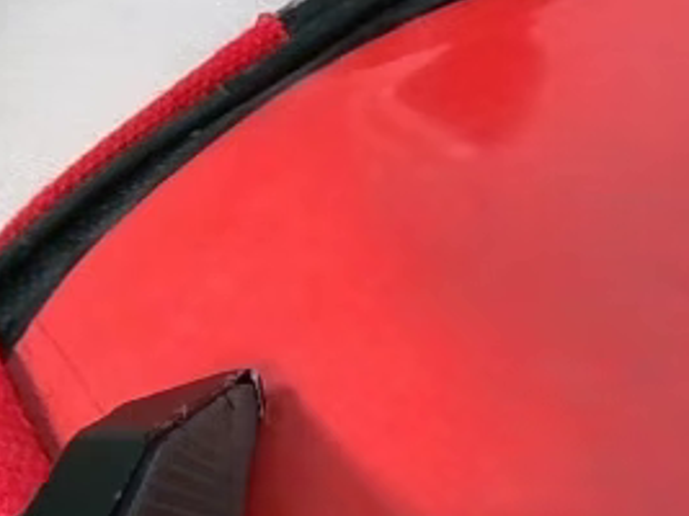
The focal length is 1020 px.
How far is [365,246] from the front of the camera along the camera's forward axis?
112 mm

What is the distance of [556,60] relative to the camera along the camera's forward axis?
0.121 metres

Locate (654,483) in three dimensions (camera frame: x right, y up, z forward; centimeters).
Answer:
(3.0, -2.2, 9.6)

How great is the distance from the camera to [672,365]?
0.334 feet

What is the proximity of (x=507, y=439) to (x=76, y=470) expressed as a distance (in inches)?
1.71

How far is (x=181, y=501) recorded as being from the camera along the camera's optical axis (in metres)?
0.080

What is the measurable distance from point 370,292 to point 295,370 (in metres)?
0.011

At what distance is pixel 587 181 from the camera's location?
113 mm

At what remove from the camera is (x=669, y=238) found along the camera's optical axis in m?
0.109

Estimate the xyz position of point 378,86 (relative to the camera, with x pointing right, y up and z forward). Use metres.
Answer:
(0.004, 0.020, 0.121)

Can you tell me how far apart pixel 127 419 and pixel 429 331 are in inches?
1.39

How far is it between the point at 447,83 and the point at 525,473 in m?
0.048

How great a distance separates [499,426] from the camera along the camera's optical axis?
101 millimetres

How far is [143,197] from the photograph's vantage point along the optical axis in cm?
11.8

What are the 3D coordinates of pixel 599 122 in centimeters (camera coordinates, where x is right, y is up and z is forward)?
(3.0, 1.6, 11.7)

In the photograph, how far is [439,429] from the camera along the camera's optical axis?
0.101 m

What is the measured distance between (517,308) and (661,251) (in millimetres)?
17

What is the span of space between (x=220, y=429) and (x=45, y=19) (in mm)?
89
